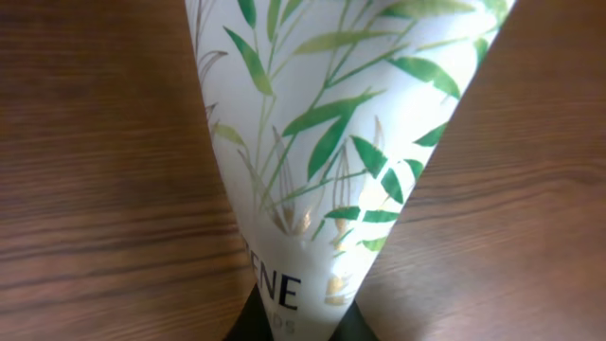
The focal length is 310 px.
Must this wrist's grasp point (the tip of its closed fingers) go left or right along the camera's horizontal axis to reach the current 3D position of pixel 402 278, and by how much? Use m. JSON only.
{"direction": "right", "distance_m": 0.063}

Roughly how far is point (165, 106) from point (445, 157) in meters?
0.17

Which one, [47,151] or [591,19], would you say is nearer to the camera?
[47,151]

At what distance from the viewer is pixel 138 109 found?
133 mm

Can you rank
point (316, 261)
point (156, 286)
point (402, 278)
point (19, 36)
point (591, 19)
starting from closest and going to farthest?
point (316, 261)
point (19, 36)
point (156, 286)
point (402, 278)
point (591, 19)

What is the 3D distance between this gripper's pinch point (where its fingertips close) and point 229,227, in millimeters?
68

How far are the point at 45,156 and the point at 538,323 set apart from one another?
13.88 inches

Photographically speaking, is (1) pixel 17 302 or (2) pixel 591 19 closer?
(1) pixel 17 302

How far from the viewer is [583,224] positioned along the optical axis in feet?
0.86

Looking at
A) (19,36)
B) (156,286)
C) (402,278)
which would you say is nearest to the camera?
(19,36)

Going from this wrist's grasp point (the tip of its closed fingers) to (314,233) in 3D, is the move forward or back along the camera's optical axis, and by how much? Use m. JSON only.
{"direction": "back", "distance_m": 0.037}

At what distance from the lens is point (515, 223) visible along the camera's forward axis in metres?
0.23

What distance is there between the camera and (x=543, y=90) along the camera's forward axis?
0.23m

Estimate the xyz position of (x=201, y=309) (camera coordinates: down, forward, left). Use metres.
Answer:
(0.068, 0.151, 0.051)

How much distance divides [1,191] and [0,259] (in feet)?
0.09

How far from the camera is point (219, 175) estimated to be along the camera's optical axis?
0.15 metres

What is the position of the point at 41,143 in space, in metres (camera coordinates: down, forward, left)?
(-0.011, 0.122, 0.105)

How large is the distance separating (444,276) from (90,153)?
217 mm

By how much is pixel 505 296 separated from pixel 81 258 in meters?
0.28

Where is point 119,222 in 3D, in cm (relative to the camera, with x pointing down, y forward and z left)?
(2.2, 13.5, 8.2)

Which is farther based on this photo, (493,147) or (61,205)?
(493,147)

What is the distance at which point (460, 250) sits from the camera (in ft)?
0.69

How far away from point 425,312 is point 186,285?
15.5 centimetres

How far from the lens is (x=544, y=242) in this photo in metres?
0.25

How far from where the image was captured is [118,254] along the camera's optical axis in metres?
0.14

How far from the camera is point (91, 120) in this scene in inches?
4.99

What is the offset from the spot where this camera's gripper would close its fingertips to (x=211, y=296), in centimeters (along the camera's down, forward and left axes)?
(2.9, 5.7, 4.6)
